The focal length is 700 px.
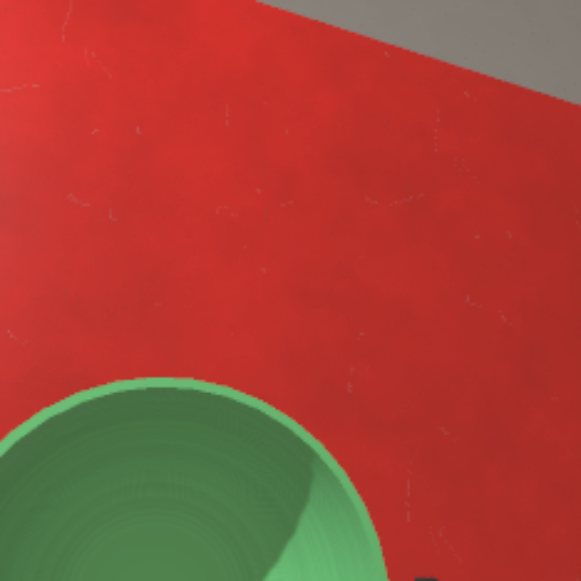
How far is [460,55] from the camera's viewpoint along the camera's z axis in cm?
142.7

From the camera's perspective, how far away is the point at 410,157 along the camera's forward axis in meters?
0.33

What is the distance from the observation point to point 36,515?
203 mm

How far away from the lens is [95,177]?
27.7 centimetres

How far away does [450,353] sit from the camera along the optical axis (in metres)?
0.29

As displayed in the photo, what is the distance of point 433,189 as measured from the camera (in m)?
0.32
